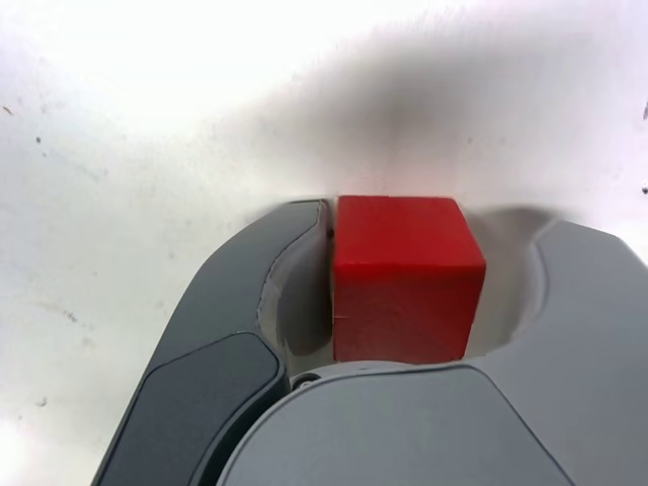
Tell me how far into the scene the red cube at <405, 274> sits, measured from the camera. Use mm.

103 millimeters

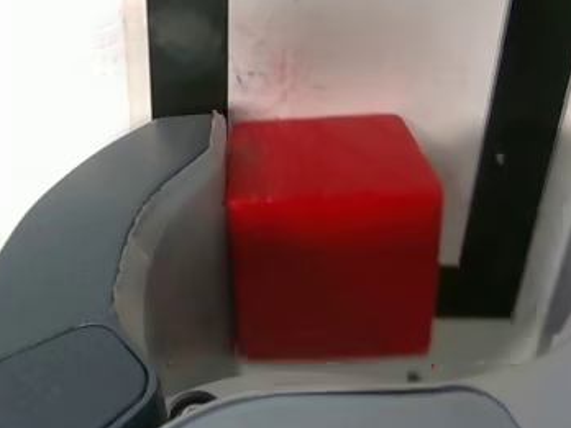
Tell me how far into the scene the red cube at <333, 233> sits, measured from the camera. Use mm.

119 millimeters

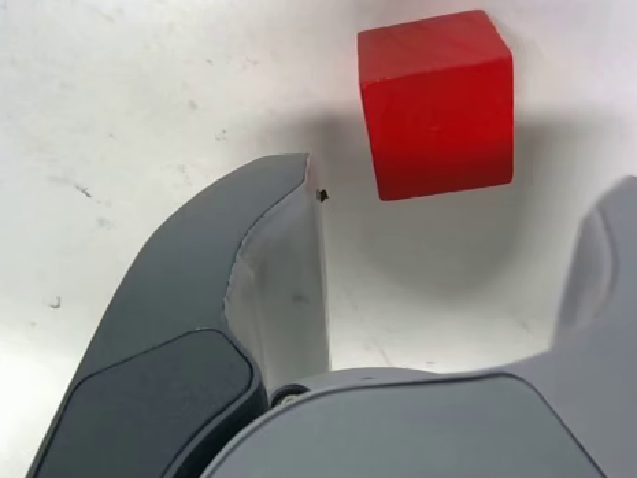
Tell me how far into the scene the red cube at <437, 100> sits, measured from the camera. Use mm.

139 millimeters

